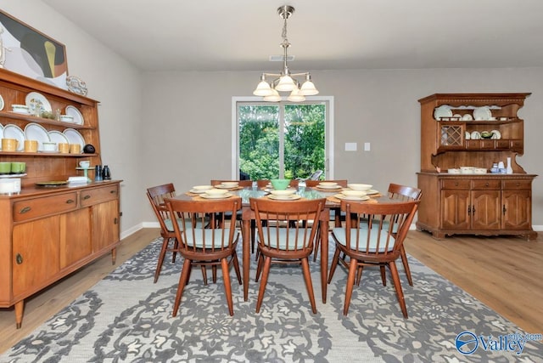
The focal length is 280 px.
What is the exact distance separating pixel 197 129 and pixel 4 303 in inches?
125

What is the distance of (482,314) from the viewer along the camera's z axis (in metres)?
1.90

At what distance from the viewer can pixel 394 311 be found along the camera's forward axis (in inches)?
75.9

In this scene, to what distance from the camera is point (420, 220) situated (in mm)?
4258

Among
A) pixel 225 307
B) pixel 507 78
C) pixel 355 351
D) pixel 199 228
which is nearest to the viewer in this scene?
pixel 355 351

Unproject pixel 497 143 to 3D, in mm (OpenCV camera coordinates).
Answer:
(3151, -532, 3902)

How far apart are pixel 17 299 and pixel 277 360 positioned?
1.61 metres

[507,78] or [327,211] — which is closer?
[327,211]

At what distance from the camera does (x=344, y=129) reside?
4348 mm

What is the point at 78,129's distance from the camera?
2.87 m

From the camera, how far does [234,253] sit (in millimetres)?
2207

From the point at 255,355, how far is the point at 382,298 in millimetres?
1108

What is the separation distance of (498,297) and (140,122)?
4.75m

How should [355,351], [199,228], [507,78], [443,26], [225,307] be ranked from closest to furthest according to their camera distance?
[355,351] < [225,307] < [199,228] < [443,26] < [507,78]

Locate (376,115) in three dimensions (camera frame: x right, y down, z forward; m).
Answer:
(1.62, -1.02, 4.33)

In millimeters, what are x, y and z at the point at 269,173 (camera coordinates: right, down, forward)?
(-34, -123, 4520)

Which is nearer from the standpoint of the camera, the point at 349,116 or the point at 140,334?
the point at 140,334

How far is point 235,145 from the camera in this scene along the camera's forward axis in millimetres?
4406

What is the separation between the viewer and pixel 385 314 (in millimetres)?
1887

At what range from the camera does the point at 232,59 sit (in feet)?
12.7

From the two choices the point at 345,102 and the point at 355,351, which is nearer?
the point at 355,351

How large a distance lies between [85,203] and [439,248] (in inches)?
150

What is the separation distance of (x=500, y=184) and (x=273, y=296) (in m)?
3.55
